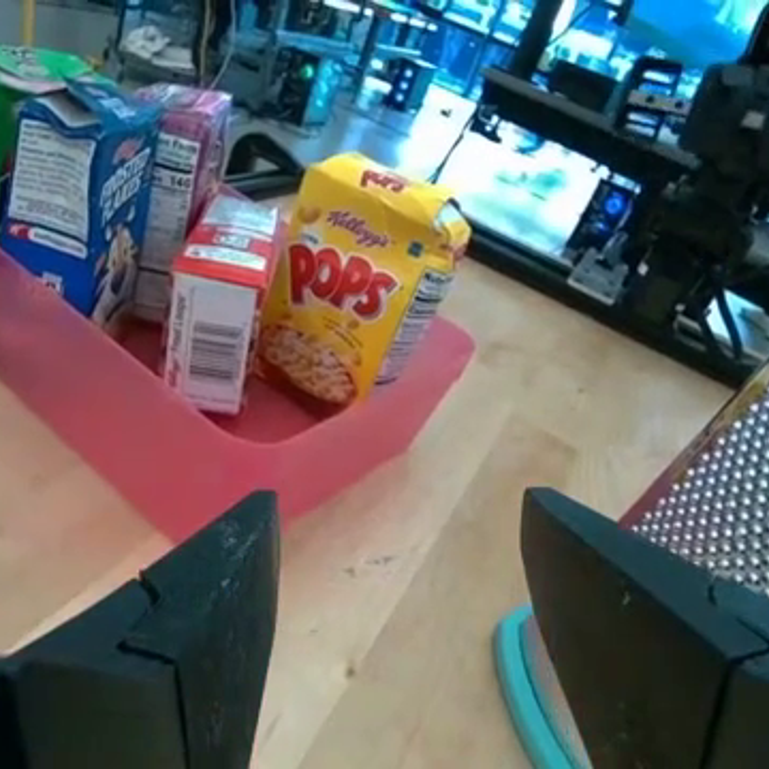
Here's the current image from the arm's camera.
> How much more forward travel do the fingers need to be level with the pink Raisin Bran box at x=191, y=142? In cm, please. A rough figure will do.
26
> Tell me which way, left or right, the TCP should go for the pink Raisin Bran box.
left
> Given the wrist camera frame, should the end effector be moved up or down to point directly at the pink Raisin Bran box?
up
